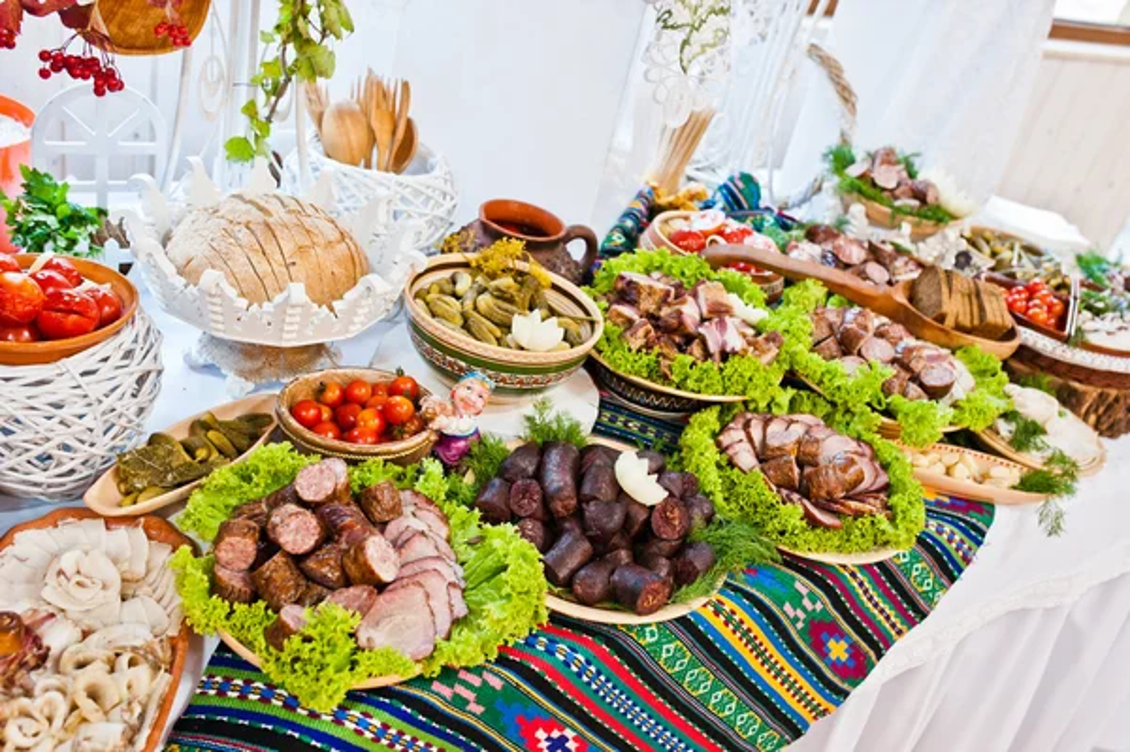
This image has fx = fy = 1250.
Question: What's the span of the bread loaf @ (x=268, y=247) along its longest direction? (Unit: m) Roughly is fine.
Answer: about 0.2 m

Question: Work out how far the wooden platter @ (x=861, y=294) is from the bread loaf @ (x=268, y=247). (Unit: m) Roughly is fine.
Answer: about 1.0 m

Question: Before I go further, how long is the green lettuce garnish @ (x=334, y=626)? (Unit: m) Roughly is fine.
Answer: about 0.4 m

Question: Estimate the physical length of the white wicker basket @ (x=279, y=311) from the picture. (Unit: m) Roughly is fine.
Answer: about 0.3 m

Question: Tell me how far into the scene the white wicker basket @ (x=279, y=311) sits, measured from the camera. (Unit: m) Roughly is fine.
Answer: about 1.4 m

